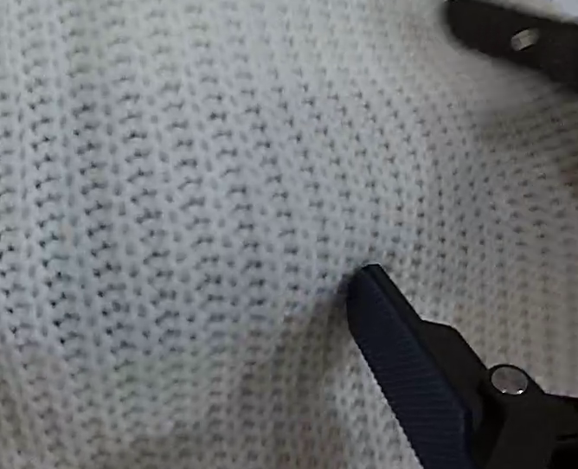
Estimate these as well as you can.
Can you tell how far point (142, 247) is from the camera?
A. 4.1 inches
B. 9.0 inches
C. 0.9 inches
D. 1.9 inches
A. 4.1 inches
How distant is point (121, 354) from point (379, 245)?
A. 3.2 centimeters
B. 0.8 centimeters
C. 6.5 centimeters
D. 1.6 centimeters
C. 6.5 centimeters
